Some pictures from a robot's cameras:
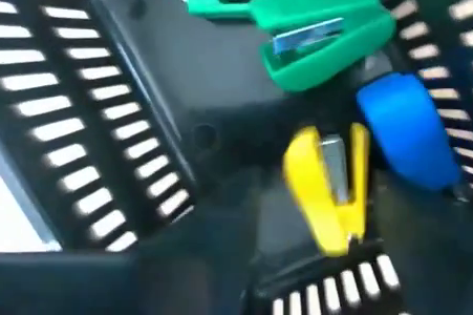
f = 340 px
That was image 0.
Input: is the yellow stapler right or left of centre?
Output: right
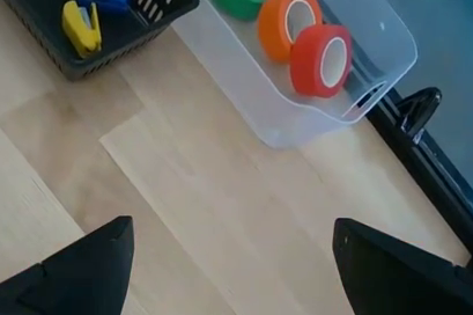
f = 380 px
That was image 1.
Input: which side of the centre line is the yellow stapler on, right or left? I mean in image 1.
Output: left
